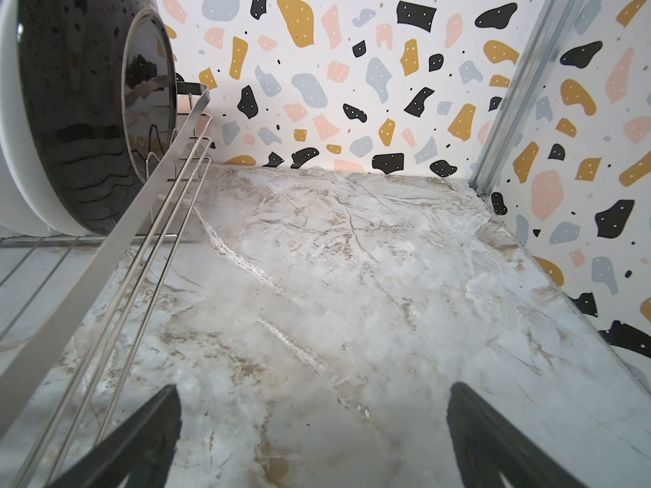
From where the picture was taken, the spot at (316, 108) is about 17 in away.
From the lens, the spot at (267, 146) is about 18 in away.
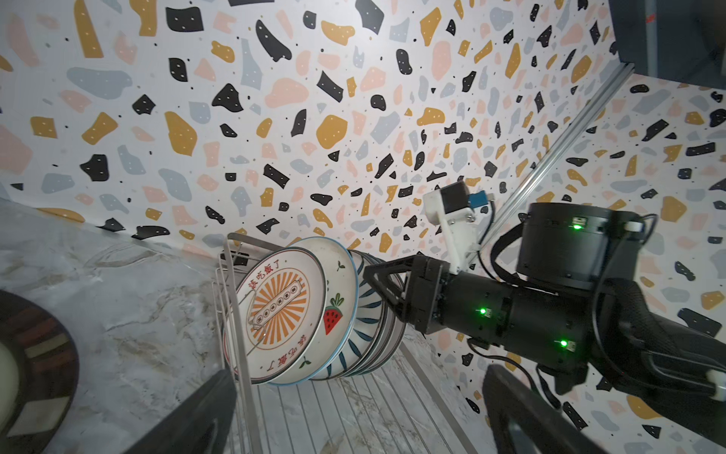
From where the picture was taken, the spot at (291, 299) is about 14 in away.
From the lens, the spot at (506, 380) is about 3 in away.
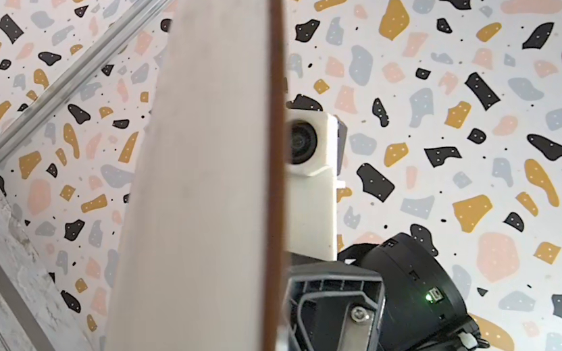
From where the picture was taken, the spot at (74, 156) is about 30 in away.
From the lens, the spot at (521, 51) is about 33 in away.
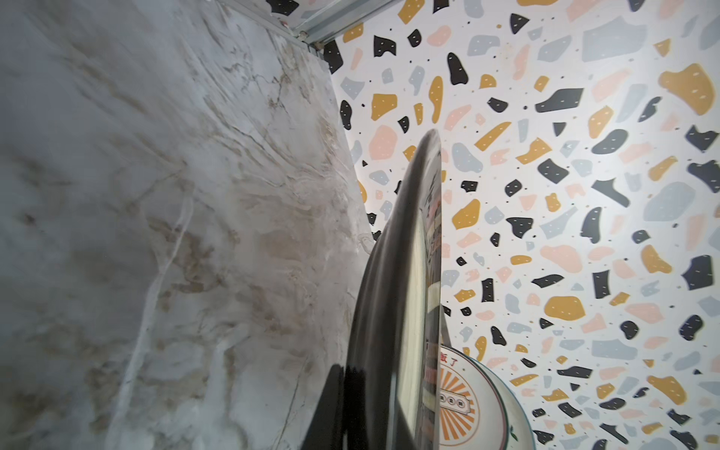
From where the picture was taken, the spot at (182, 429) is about 6 in away.
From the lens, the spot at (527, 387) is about 23 in away.
